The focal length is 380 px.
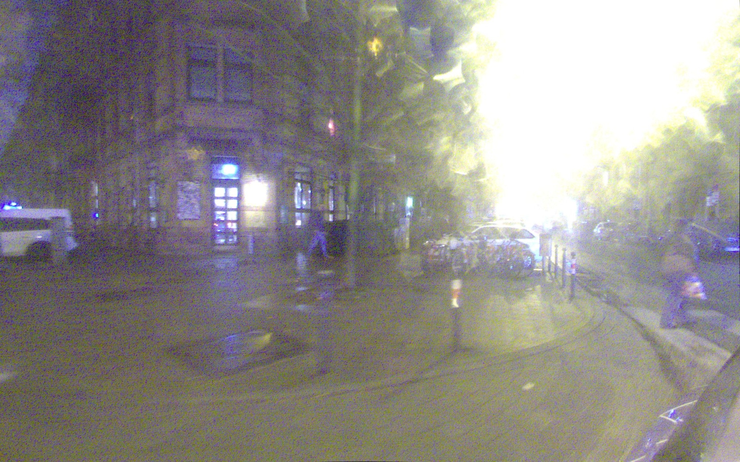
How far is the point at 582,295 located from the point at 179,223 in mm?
13206

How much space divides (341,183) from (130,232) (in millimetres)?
10457

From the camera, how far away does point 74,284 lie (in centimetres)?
839

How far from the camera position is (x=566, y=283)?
369 inches

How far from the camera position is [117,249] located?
1688 cm

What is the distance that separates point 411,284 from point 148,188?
13605 millimetres

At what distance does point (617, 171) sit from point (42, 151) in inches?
2372

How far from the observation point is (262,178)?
12.0 metres

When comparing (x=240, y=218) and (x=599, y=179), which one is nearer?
(x=240, y=218)

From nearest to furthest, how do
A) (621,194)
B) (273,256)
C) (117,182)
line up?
(273,256)
(117,182)
(621,194)

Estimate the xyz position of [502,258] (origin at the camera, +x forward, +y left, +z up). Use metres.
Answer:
(10.71, -3.84, -0.85)

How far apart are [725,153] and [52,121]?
51716 millimetres

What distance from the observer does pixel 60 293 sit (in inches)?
291

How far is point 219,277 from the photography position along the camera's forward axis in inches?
354

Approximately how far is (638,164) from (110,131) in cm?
4139

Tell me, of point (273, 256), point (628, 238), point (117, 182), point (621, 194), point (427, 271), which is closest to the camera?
point (427, 271)

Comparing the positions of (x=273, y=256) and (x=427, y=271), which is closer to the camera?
(x=427, y=271)

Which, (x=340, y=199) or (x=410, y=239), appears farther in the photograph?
(x=340, y=199)

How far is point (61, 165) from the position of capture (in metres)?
31.9

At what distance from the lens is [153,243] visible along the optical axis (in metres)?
15.4

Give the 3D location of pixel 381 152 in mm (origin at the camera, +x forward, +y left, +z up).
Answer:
(15042, -661, 2810)

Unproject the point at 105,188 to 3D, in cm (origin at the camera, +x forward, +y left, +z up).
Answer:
(2161, 1467, 211)

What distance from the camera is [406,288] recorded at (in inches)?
325
